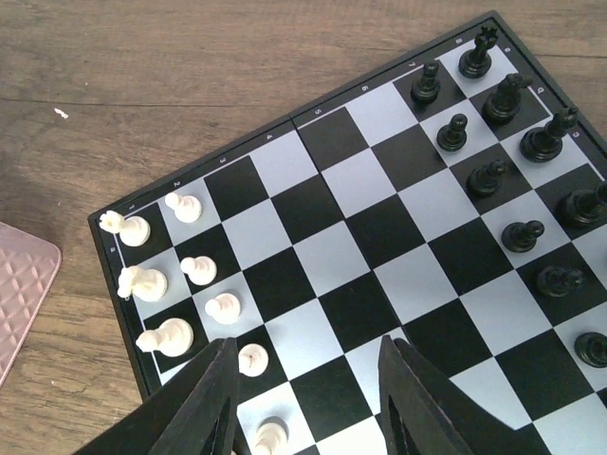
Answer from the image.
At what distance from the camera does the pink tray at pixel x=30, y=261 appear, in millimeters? 222
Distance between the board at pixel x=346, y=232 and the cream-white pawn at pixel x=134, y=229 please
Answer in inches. 4.8
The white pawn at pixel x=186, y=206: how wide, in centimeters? 1.4
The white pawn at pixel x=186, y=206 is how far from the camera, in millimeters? 211
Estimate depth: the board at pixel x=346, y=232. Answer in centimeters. 20.3
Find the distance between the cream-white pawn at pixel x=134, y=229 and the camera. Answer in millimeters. 212
